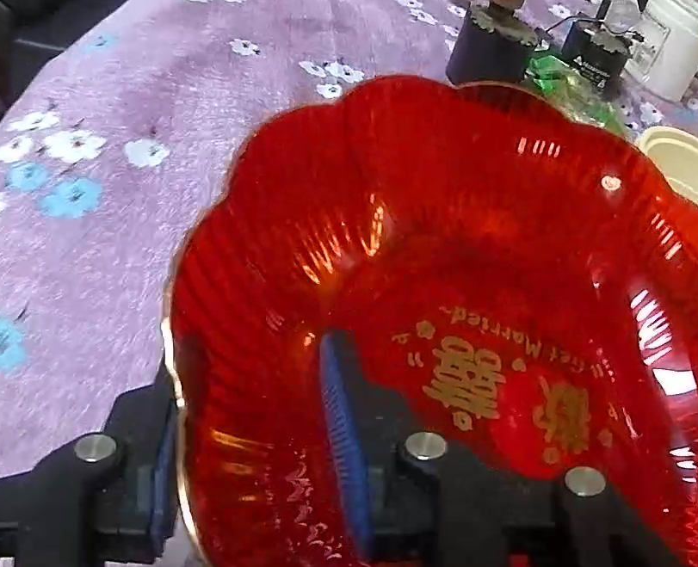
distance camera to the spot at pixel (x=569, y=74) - 0.37 metres
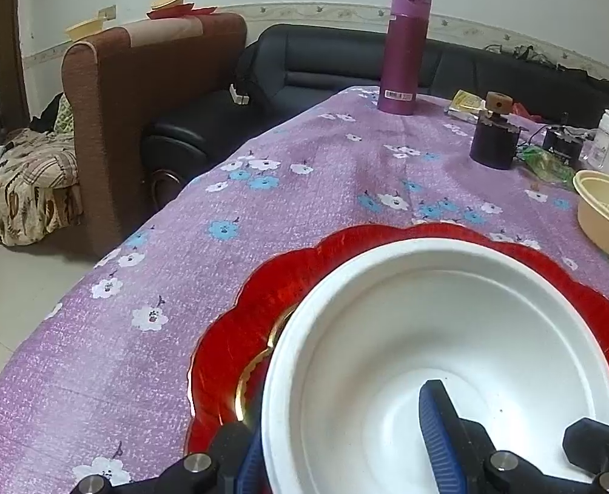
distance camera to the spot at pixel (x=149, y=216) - 1.44 metres
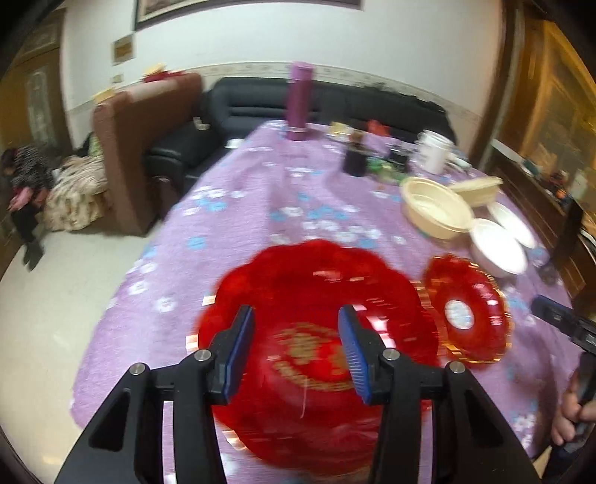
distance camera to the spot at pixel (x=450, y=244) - 0.33 metres
